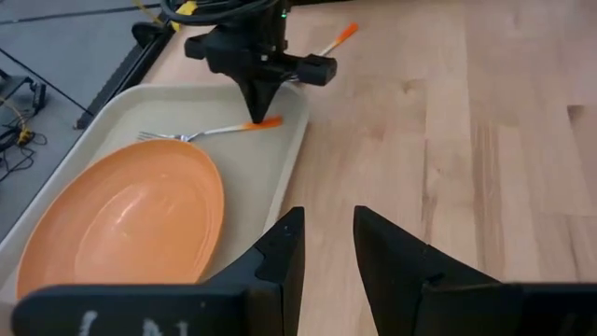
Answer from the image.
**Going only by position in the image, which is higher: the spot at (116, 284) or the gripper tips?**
the gripper tips

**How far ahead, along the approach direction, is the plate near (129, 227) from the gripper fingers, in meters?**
roughly 0.231m

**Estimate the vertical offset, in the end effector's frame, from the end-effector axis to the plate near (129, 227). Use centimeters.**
down 13.8cm

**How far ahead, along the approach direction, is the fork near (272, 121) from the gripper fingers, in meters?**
roughly 0.311m

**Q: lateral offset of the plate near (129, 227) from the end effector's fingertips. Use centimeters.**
left 22.6cm

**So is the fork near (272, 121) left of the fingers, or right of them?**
left

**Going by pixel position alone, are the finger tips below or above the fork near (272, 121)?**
below

